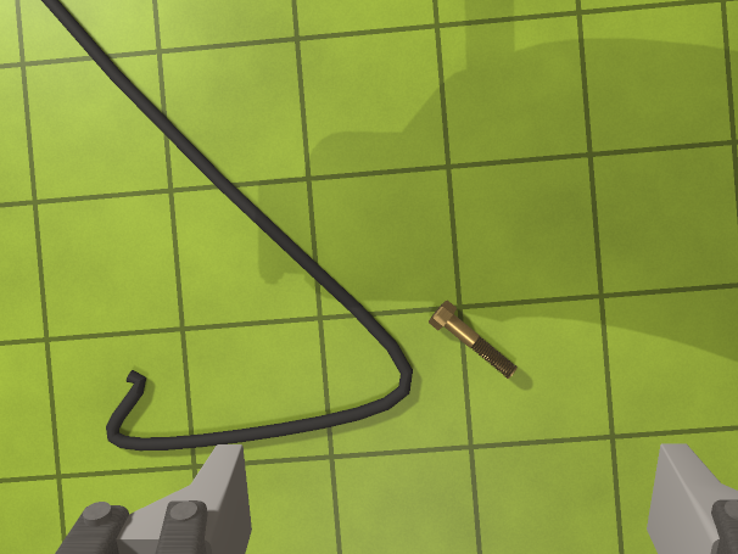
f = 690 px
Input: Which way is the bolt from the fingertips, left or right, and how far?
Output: 1.4 cm right
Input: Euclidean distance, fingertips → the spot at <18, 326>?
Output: 19.4 cm
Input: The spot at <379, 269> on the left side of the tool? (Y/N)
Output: Y
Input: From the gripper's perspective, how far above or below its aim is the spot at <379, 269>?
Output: 0.1 cm up
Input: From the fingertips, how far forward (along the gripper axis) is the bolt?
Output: 10.2 cm
